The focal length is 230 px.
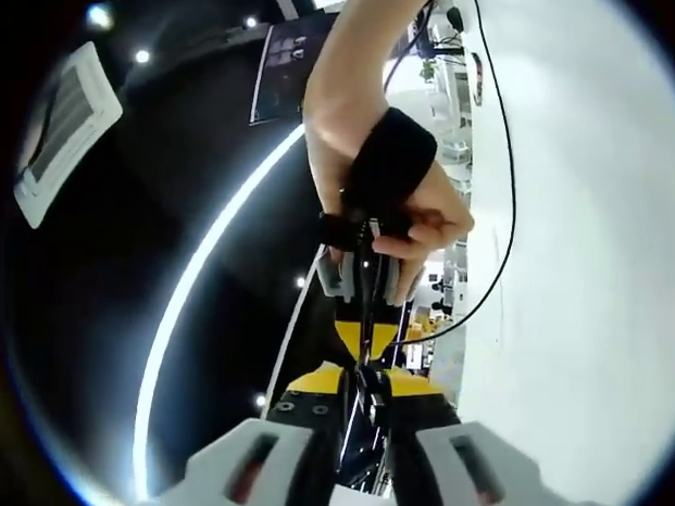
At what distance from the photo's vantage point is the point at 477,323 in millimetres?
612

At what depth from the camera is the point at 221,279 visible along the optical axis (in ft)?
7.106

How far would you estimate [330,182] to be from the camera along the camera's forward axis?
0.141 meters

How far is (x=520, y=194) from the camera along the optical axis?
25.5 centimetres

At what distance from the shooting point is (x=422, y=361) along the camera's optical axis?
174.26 inches

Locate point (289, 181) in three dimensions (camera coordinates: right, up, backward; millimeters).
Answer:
(-679, 990, -3052)

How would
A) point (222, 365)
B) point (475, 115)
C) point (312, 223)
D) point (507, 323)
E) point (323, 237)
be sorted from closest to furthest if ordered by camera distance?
point (323, 237)
point (507, 323)
point (475, 115)
point (222, 365)
point (312, 223)

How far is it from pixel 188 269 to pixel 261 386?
186.9 cm

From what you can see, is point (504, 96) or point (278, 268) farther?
point (278, 268)

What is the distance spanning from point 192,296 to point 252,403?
155.7 cm

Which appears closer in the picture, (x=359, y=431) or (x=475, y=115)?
(x=475, y=115)

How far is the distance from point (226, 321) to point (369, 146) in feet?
8.330

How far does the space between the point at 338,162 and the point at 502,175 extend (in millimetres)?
391

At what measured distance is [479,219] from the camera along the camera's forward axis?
658mm

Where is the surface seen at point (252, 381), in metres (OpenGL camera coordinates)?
(-1.088, -1.569, -2.376)

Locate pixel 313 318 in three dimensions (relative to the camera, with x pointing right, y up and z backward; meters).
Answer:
(-0.394, -1.048, -3.561)

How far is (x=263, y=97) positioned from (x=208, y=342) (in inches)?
86.52

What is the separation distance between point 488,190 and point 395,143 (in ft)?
1.780

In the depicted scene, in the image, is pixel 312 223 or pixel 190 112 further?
pixel 312 223

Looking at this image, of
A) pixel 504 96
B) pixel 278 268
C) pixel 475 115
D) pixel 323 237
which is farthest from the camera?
pixel 278 268

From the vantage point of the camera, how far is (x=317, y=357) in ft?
11.711

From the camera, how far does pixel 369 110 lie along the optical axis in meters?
0.099

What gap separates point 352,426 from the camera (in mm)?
3834
